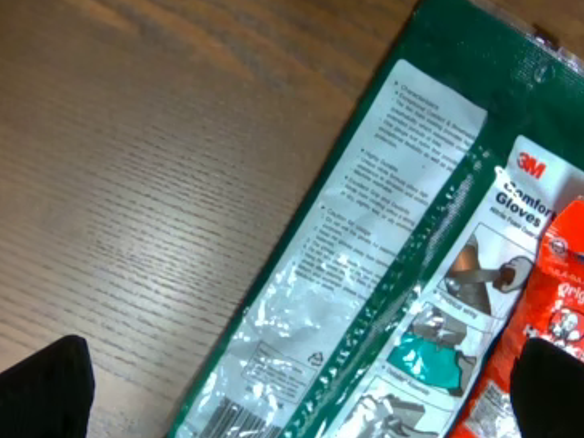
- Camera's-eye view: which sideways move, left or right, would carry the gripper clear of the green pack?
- left
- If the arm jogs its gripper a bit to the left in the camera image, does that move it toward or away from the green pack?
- away from
